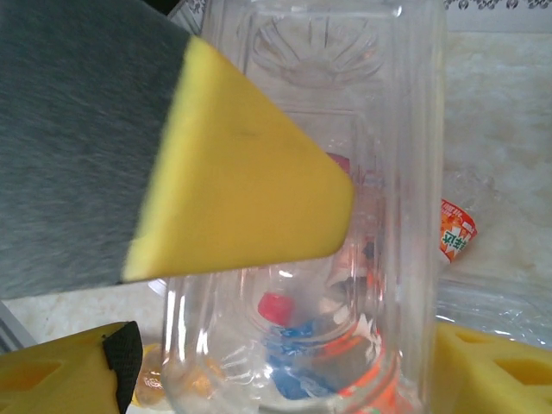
Depth to the spot at pixel (39, 136), please. Use centimeters. Number only.
4.4

Give me the range from the camera to the spot at pixel (128, 348). Use centimeters. Number only.
8.7

Taking the spot at pixel (340, 182) as the closer one, how much farther is the spot at pixel (505, 163)? Use centimeters. Number only.
32.1

how much further back is the spot at pixel (551, 166) compared to the spot at pixel (4, 287)
Use centimeters. Number only.
32.3

What's the distance to the spot at pixel (446, 357) from the camera position? Use centimeters. Number only.
7.8

